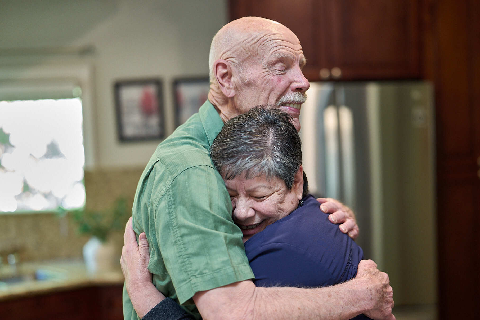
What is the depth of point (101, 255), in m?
2.90
